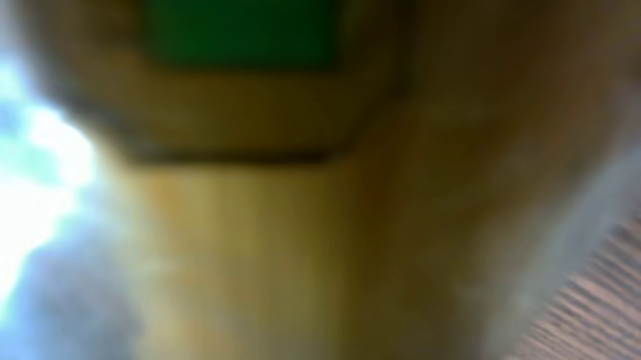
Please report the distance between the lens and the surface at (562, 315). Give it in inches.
From the viewpoint of this photo, the surface at (562, 315) is 3.8 inches away.
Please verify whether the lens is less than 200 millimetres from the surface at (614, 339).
Yes
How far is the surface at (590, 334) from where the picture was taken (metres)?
Looking through the camera, the surface at (590, 334) is about 0.096 metres away.
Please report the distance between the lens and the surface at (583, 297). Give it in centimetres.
In this image, the depth of the surface at (583, 297) is roughly 9.0 centimetres.
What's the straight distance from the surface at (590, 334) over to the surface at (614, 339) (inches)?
The estimated distance from the surface at (614, 339) to the surface at (590, 334) is 0.2 inches.
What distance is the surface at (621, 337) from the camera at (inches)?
In this image, the depth of the surface at (621, 337) is roughly 3.7 inches.
